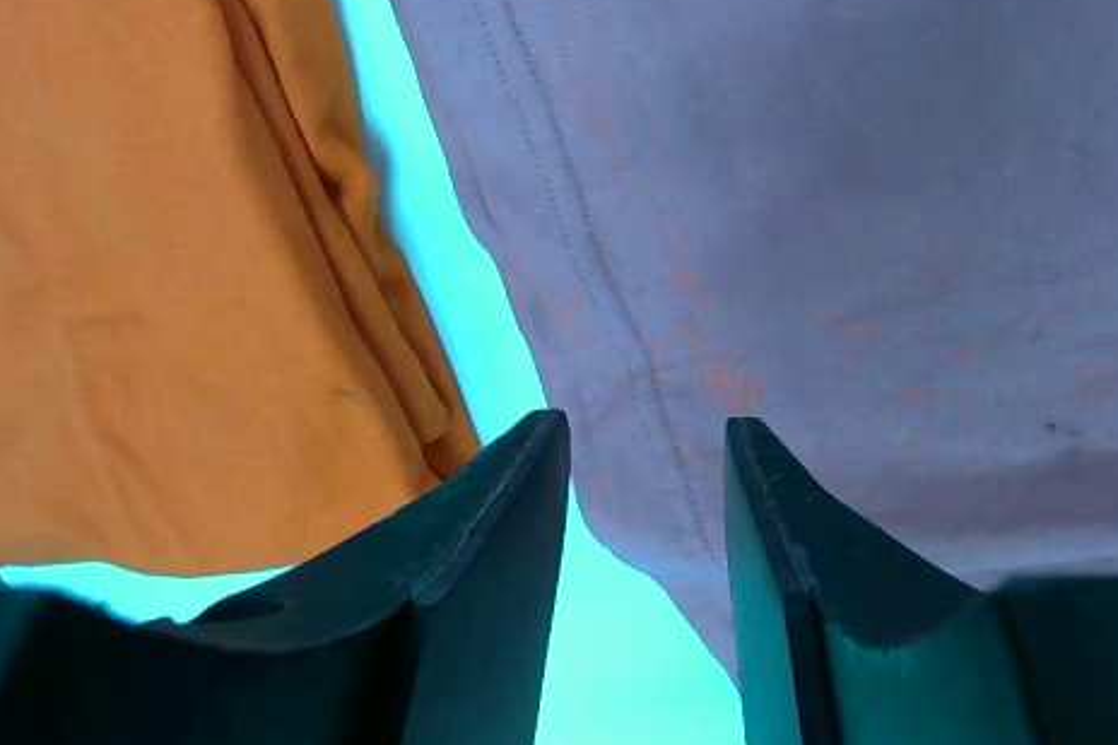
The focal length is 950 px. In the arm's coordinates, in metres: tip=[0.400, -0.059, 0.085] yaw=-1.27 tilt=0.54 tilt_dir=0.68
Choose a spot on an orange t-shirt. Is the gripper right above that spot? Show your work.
Orange t-shirt: pixel (184, 370)
Where the gripper would land: (722, 292)
Error right in the image ≈ -0.131 m
Error up in the image ≈ -0.024 m
Image right, in the arm's axes = (cos(yaw), sin(yaw)) = (cos(-1.27), sin(-1.27)) = (0.296, -0.955)
Image up, in the arm's axes = (-sin(yaw), cos(yaw)) = (0.955, 0.296)
Move = error right * image right + error up * image up = -0.131 * (0.296, -0.955) + (-0.024) * (0.955, 0.296) = (-0.062, 0.118) m
Target = tip + move = (0.400, -0.059) + (-0.062, 0.118) = (0.338, 0.059) m
Length of the move = sqrt((-0.062)^2 + 0.118^2) = 0.133 m
Lined up (within 0.02 m)? 0.133 >= 0.02, so no
